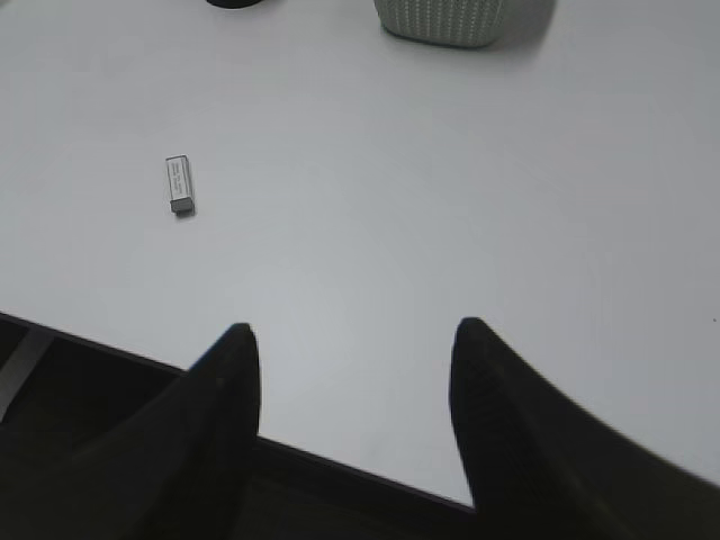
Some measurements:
I want to know how far pixel column 632, row 482 is from the camera. Roughly is fine. Answer: 65 millimetres.
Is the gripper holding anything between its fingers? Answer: No, nothing
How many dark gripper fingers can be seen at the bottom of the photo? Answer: There are two gripper fingers.
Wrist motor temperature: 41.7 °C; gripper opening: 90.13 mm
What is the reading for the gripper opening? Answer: 90.13 mm
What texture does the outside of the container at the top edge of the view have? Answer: A woven-looking texture
